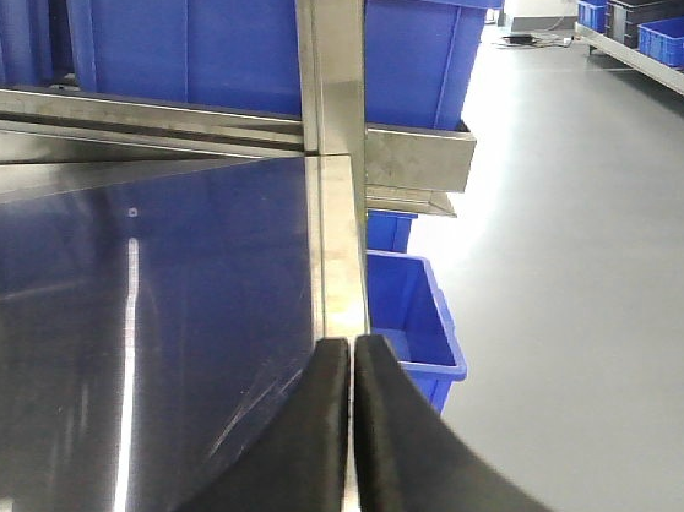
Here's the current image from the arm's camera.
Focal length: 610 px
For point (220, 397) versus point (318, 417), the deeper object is point (220, 397).
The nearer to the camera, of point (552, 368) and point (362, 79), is point (362, 79).
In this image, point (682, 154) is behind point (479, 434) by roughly 4 feet.
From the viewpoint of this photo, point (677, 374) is 5 feet away.
